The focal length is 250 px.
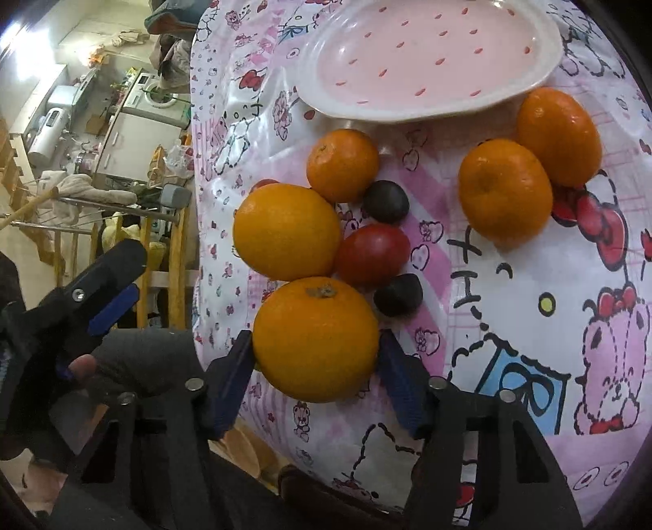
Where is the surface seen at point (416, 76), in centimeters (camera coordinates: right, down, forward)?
(6.6, -12.8, 11.7)

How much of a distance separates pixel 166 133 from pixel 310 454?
2753mm

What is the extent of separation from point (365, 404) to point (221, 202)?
0.204 meters

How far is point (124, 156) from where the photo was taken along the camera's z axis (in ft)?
5.249

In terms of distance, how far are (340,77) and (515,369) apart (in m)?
0.213

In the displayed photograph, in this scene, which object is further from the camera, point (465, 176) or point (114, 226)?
point (114, 226)

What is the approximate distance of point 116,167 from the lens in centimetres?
155.1

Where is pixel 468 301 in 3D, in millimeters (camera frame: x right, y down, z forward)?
(66, 13, 95)

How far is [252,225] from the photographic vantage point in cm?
12.3

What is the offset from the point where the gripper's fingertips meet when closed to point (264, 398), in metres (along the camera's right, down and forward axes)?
(-0.039, 0.057, 0.037)

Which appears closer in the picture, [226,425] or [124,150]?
[226,425]

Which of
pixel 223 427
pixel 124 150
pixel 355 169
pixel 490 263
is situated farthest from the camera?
pixel 124 150

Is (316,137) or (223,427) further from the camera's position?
(316,137)

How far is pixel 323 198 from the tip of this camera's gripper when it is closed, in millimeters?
76

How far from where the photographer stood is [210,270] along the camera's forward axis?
0.219m

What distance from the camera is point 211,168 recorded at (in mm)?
241

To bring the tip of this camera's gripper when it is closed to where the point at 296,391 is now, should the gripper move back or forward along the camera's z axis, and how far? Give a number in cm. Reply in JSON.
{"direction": "back", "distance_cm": 3.1}

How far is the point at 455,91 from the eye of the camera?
99 mm

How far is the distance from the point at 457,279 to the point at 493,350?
0.036 metres

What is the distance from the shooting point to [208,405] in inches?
2.67

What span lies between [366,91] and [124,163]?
2.437 meters

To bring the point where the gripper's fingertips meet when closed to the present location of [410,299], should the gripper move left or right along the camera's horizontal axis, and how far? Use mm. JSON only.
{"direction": "right", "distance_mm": 42}

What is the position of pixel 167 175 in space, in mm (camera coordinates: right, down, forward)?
(-1155, -746, 1617)

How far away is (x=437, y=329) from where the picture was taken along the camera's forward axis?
102 millimetres

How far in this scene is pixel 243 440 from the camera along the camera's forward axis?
3.140 feet

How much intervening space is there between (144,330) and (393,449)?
1.067 ft

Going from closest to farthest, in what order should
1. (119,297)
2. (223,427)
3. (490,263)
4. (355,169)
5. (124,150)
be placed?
(223,427), (490,263), (355,169), (119,297), (124,150)
